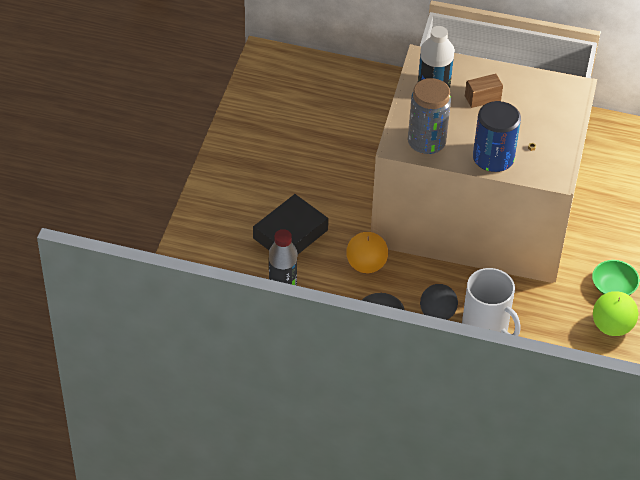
Where along the depth axis is the spot at column 441, row 295, counting from the camera (m)? Approx. 3.13 m
What's the distance to the bowl at pixel column 615, row 277 from the camera position (m)? Approx. 3.24 m
what is distance of the bottle at pixel column 283, row 259 to the camera
Give it in m. Approx. 3.11 m
How far from the bowl at pixel column 615, row 277 is the box at pixel column 293, row 221 (m)? Approx. 0.61 m
